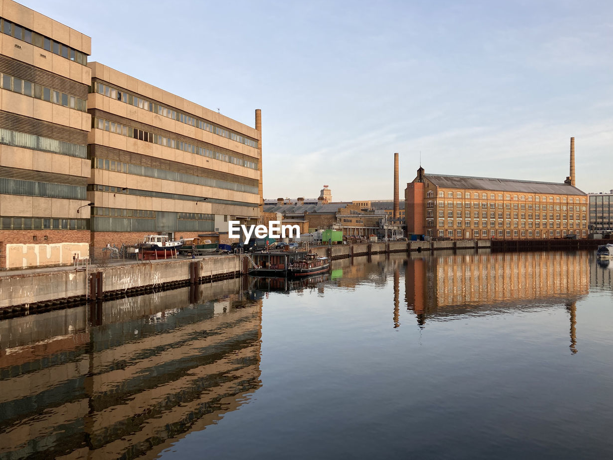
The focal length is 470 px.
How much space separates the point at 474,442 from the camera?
20355 millimetres

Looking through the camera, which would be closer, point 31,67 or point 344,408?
point 344,408

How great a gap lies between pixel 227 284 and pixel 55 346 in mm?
40299

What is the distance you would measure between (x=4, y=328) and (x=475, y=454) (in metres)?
37.8

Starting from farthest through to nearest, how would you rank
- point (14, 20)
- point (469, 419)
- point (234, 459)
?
point (14, 20)
point (469, 419)
point (234, 459)

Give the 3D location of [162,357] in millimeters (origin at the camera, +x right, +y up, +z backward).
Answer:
(-9994, -8857, -32394)

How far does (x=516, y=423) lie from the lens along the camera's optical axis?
2221cm

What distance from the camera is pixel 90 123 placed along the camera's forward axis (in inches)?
2633

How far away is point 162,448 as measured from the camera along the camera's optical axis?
19.8 m

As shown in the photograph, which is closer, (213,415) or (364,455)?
(364,455)

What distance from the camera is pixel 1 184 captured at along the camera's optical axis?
54.0 m

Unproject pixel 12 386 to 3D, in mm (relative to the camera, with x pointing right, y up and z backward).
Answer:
(-16739, -8894, -26631)

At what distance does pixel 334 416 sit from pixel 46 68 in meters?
57.6

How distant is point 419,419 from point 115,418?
48.0ft

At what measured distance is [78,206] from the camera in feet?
212

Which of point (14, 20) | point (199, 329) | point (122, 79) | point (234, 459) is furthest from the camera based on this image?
point (122, 79)

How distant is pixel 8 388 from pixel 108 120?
2130 inches

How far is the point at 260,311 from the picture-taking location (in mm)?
51485

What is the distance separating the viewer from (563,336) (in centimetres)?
3966

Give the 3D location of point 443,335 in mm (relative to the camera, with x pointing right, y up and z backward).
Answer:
(11743, -9056, -40133)

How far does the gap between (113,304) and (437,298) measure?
132 feet

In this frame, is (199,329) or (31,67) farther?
(31,67)

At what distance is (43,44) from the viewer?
58324 millimetres
